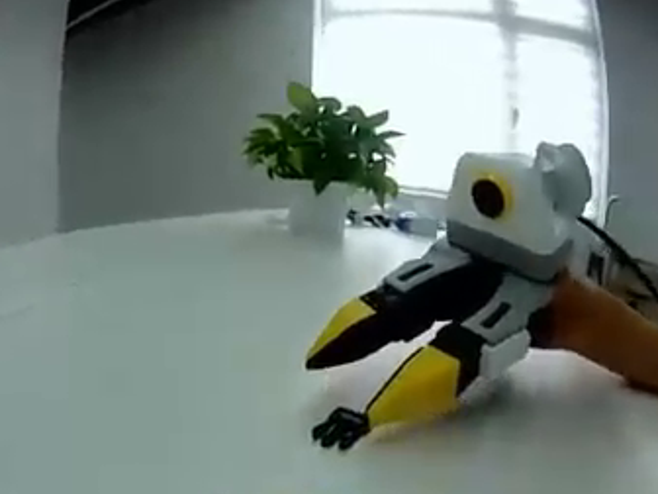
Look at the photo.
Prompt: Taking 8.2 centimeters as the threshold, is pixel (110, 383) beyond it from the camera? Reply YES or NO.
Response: YES

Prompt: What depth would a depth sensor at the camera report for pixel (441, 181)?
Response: About 233.5 centimeters

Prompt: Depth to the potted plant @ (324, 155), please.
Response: About 92.2 centimeters

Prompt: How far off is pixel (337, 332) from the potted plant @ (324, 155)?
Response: About 73.8 centimeters

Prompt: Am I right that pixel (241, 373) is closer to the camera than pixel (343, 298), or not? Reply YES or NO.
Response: YES

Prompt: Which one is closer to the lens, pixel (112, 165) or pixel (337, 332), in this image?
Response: Pixel (337, 332)

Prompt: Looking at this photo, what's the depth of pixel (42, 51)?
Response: About 244.7 centimeters

